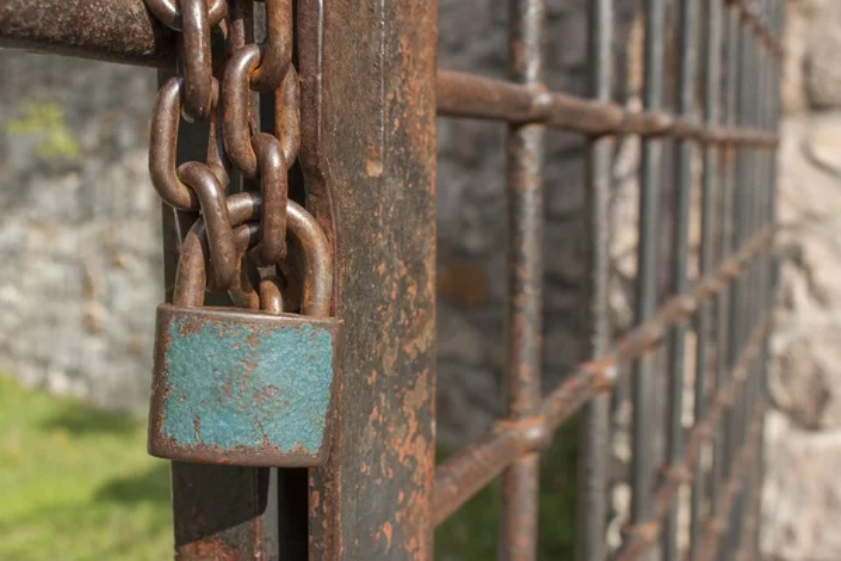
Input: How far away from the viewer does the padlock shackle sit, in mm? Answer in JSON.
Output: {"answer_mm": 414}
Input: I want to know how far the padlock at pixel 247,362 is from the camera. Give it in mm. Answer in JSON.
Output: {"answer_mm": 398}
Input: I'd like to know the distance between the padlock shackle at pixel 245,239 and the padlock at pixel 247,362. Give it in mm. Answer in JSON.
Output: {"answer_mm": 40}
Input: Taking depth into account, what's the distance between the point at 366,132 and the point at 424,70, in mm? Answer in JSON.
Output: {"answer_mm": 47}
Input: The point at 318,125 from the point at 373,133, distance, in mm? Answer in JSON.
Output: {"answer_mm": 34}
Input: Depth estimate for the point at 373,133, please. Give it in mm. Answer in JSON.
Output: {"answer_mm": 462}
